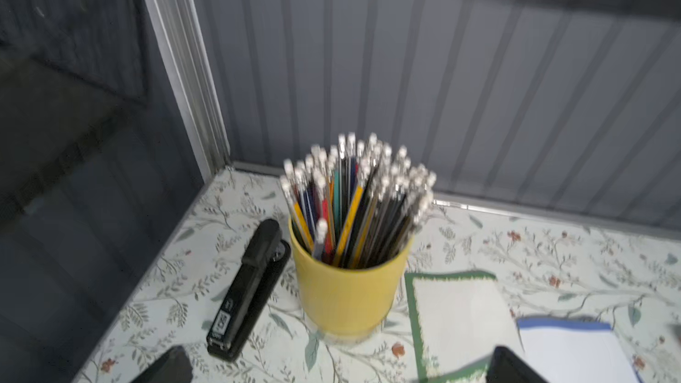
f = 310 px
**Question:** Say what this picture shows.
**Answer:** A yellow cup full of pencils on a floral-patterned surface, with a black stapler and two white pads or sheets with coloured edges beside it.

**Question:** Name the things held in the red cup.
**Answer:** The cup is yellow; it holds pencils.

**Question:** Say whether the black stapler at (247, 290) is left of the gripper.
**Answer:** Yes.

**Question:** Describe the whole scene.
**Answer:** A yellow cup packed with pencils, their eraser ends pointing up, stands on a white surface with a leafy floral pattern. A black stapler lies to its left, and two white pads or sheets, one edged in green and one in blue, lie to its right. Grey striped panels rise behind the surface, and a dark panel stands on the left.

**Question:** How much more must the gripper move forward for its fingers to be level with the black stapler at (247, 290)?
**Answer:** The along-axis distance from the fingertips to the black stapler at (247, 290) works out to 19.8 cm.

